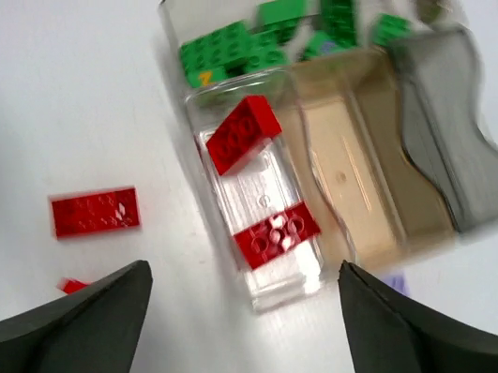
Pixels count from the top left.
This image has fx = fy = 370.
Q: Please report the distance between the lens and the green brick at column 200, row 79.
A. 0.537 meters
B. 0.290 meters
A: B. 0.290 meters
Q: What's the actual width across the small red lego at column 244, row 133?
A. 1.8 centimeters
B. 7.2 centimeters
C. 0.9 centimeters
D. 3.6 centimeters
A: D. 3.6 centimeters
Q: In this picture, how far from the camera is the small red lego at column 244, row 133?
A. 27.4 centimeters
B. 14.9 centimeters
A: A. 27.4 centimeters
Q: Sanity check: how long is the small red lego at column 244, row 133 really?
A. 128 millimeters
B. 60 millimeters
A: B. 60 millimeters
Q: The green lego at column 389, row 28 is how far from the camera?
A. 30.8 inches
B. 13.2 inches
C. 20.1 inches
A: B. 13.2 inches
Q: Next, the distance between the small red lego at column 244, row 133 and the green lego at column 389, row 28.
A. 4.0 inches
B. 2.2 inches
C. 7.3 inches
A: C. 7.3 inches
